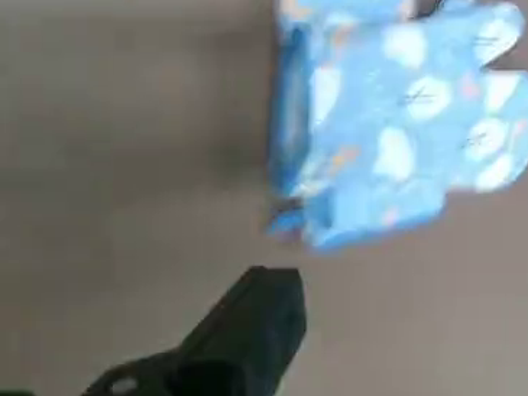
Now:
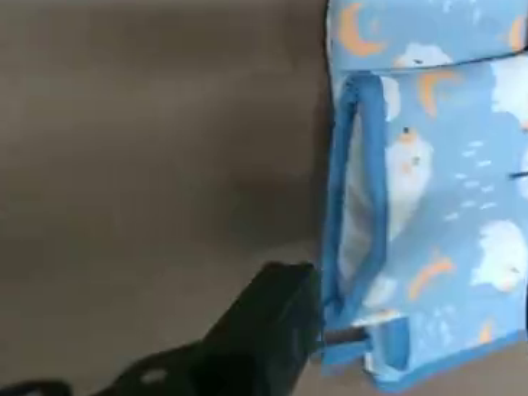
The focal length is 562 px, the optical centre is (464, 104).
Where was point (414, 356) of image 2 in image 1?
[337, 222]
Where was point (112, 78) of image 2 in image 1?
[142, 26]
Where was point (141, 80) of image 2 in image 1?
[159, 28]
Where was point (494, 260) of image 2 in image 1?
[390, 157]
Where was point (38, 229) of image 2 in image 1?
[95, 117]
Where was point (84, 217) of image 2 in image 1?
[122, 112]
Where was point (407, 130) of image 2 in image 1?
[326, 63]
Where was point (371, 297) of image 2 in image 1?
[303, 169]
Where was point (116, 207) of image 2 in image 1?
[142, 108]
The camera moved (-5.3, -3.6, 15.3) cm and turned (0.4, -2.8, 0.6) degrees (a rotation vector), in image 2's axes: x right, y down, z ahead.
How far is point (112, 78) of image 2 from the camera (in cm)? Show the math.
In image 1: (142, 26)
Lens distortion: small
Corrected for the turn = (142, 26) rotated by (-0.4, 2.8, -0.6) degrees = (177, 35)
Shift in x = 177 - 112 = 65 px
Pixels from centre = 177 - 464 = -287 px
Depth = (focal length * move right - pixels from centre * move ahead) / shift = (562 * (-5.3) - (-287) * 15.3) / 65 = (-2978.6 - (-4391.1)) / 65 = 1412.5 / 65 = 21.7 cm
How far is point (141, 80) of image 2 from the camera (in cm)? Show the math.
In image 1: (159, 28)
Lens distortion: small
Corrected for the turn = (159, 28) rotated by (-0.4, 2.8, -0.6) degrees = (193, 37)
Shift in x = 193 - 141 = 52 px
Pixels from centre = 193 - 464 = -271 px
Depth = (focal length * move right - pixels from centre * move ahead) / shift = (562 * (-5.3) - (-271) * 15.3) / 52 = (-2978.6 - (-4146.3)) / 52 = 1167.7 / 52 = 22.5 cm
